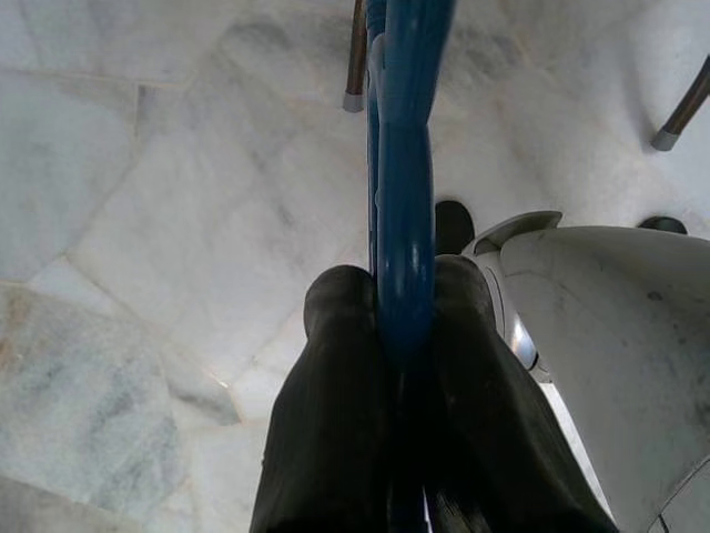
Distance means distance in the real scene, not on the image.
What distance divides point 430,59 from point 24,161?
770mm

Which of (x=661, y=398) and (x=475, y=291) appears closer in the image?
(x=475, y=291)

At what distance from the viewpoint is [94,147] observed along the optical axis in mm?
628

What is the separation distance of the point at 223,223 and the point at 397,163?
0.59 metres

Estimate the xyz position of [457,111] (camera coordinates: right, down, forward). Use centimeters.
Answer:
(13.0, -20.8, 57.3)

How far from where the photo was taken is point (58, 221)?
64.6 centimetres

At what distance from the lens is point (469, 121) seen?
573 millimetres

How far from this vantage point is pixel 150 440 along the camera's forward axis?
2.225 feet

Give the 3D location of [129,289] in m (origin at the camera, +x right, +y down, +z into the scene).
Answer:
(-0.338, 0.026, 0.650)

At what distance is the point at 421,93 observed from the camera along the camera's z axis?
0.07 meters

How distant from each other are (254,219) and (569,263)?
1.619ft

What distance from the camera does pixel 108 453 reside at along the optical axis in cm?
68.7

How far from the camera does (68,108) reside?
623 millimetres

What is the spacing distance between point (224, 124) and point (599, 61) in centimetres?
49.5

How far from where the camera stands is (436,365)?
0.07 m

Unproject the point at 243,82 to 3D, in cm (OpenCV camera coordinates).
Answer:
(-15.5, -25.7, 59.6)

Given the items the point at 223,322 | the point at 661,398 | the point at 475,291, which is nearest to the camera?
the point at 475,291

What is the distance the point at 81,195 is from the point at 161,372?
0.28m

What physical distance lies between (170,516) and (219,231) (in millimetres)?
460

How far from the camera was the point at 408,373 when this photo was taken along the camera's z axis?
0.227 ft

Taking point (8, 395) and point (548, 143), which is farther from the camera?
point (8, 395)

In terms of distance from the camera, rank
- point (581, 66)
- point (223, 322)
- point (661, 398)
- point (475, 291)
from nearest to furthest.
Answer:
point (475, 291), point (661, 398), point (581, 66), point (223, 322)

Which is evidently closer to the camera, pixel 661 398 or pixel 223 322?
pixel 661 398
